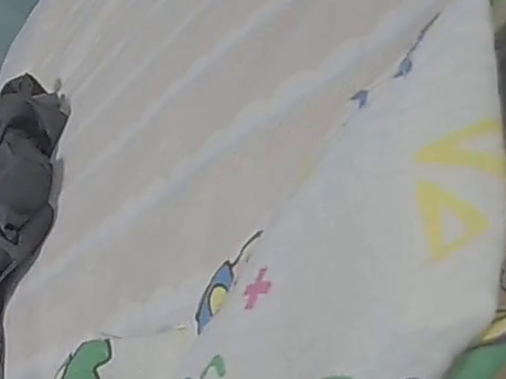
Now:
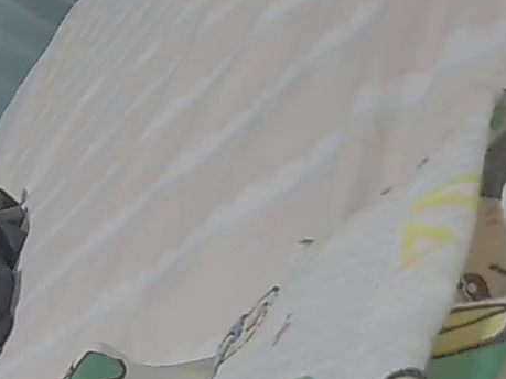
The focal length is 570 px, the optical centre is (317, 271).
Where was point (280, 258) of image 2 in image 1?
out of view
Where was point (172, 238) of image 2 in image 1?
out of view
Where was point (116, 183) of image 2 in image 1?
out of view
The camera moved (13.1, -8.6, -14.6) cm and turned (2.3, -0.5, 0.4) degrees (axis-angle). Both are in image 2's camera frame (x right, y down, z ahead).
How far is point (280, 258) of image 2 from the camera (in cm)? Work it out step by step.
Match in image 1: out of view, so can't triangulate
Depth: about 26.9 cm
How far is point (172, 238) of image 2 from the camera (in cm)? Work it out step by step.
Match in image 1: out of view, so can't triangulate
Depth: about 36.3 cm
